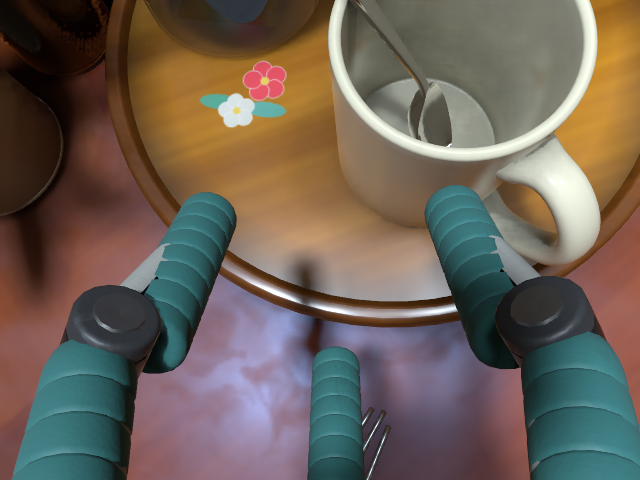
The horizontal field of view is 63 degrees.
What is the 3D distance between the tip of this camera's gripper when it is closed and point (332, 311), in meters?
0.103

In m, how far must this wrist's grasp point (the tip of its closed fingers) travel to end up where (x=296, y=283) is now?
0.111

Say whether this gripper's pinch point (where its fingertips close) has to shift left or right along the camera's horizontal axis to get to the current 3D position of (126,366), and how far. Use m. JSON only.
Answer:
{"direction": "left", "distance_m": 0.032}

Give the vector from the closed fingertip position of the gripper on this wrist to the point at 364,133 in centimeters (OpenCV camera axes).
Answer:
(1.1, -4.6, 3.1)

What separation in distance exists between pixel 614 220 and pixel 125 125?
0.231m

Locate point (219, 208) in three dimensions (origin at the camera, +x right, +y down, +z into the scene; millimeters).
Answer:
(-24, -7, 123)

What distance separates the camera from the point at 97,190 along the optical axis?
275 millimetres

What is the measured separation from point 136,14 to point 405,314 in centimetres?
20.5

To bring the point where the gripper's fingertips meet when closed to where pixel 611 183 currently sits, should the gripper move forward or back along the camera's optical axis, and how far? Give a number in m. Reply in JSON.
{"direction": "forward", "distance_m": 0.112}

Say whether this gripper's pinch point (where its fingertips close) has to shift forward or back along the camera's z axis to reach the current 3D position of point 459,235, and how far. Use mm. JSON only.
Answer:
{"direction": "back", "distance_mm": 24}

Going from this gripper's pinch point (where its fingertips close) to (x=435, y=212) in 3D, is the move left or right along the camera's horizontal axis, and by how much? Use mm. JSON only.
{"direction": "right", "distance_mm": 23}

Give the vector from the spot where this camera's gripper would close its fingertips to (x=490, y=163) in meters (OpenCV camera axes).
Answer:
(0.047, -0.035, 0.023)

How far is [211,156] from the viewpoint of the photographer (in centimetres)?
25.4

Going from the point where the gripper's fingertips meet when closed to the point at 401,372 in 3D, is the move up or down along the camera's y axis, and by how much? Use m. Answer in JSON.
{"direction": "down", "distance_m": 0.050}

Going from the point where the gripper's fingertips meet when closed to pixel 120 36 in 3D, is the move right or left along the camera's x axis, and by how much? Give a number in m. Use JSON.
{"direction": "left", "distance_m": 0.104}

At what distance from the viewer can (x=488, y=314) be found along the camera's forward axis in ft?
0.282

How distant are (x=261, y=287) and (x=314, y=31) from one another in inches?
5.22

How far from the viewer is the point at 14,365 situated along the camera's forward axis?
0.848 ft

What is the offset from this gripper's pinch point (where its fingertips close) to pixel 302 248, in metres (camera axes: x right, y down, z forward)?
(-0.011, -0.009, 0.113)

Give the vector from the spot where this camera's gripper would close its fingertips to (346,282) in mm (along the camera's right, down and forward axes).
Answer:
(9, 6, 108)
